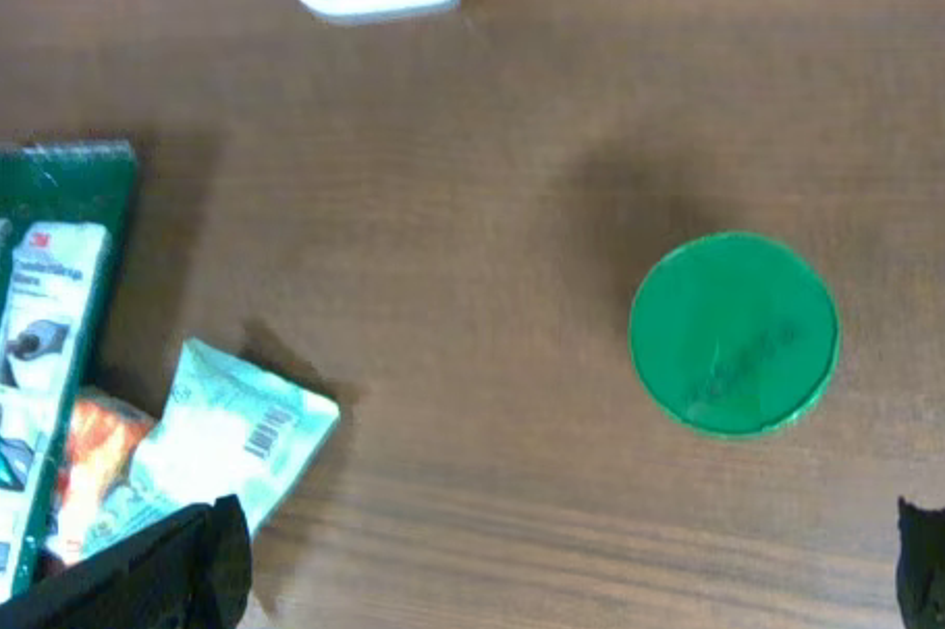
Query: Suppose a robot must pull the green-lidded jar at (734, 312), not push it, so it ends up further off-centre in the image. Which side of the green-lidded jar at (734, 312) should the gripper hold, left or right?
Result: right
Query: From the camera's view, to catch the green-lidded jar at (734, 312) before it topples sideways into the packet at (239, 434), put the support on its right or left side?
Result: left
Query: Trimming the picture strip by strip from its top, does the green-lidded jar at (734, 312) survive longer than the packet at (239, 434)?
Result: no
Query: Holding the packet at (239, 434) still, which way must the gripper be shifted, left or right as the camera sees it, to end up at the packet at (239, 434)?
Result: left
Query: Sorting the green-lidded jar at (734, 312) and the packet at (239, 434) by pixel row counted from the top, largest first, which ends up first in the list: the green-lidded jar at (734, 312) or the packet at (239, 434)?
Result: the packet
